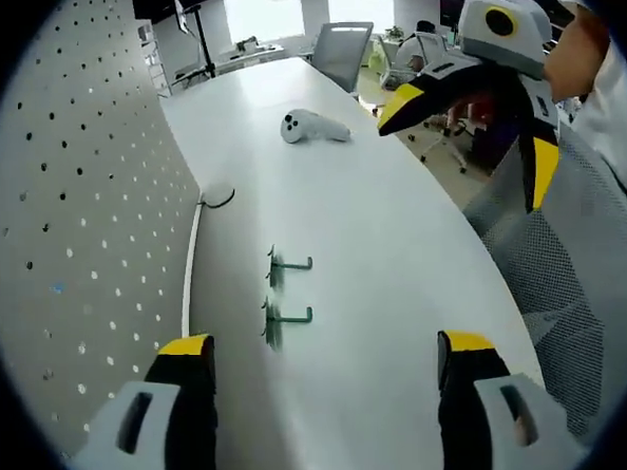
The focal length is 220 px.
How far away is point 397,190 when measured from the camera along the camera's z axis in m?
0.285

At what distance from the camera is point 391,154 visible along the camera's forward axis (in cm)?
33.8

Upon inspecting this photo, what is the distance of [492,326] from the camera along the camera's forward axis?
0.517ft

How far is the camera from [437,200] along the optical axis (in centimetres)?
26.8

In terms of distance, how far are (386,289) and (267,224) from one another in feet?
0.525

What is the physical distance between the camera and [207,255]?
25.5 cm

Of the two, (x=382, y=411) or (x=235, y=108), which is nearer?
(x=382, y=411)

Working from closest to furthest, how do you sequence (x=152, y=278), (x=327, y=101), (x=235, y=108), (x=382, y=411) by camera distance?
(x=382, y=411) → (x=152, y=278) → (x=327, y=101) → (x=235, y=108)

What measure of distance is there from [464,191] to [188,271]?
1.604m

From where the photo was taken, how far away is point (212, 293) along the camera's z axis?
22.2 cm

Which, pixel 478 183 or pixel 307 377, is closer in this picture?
pixel 307 377

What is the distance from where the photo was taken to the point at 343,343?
0.179 meters

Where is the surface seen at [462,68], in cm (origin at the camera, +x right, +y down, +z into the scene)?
(11.2, -12.9, 10.5)

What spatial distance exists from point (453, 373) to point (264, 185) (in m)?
0.317

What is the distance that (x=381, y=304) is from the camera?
0.196 m

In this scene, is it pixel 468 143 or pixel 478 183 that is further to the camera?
pixel 468 143

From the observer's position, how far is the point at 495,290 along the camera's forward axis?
7.05 inches

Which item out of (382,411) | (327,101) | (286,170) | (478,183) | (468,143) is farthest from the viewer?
(468,143)

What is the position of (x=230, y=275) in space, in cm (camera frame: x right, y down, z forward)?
(-9.3, 4.5, 23.5)

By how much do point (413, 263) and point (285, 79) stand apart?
0.888 m

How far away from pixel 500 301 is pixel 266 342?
246 millimetres

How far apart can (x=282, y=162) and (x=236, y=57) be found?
3464 millimetres

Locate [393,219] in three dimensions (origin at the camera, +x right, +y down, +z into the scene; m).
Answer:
(0.095, -0.019, 0.256)
